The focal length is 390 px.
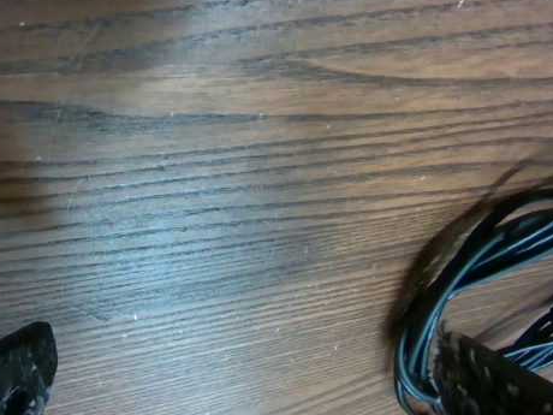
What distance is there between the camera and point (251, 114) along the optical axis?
0.351 ft

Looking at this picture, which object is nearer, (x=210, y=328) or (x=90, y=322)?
(x=90, y=322)

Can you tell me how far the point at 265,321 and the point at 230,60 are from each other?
0.104 metres

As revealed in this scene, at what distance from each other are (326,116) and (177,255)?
2.51 inches

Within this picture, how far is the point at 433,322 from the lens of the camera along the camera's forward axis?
0.173 m

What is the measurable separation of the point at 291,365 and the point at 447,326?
0.289ft

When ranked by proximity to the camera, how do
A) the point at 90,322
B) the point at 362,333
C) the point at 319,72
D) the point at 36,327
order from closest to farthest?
the point at 36,327 < the point at 319,72 < the point at 90,322 < the point at 362,333

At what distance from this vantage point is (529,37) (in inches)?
4.87

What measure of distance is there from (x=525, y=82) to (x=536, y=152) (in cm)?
3.4

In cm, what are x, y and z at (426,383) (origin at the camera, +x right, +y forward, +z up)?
(7.2, 19.3, -8.5)

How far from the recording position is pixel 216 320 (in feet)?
0.489

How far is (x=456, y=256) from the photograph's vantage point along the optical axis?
165mm

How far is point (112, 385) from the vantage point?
0.151 meters

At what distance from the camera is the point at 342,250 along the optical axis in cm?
15.0

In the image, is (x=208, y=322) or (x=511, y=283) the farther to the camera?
(x=511, y=283)

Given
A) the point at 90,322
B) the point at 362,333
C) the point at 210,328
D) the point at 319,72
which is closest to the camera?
the point at 319,72

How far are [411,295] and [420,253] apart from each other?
1.03 inches

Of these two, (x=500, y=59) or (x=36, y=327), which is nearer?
(x=36, y=327)

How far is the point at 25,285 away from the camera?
0.370 feet

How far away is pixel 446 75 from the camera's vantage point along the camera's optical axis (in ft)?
0.398

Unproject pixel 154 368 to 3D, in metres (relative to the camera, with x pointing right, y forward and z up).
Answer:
(-0.049, 0.153, -0.065)

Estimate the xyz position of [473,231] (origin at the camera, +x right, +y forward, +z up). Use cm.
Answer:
(8.1, 16.7, -1.0)

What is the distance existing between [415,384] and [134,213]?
157mm
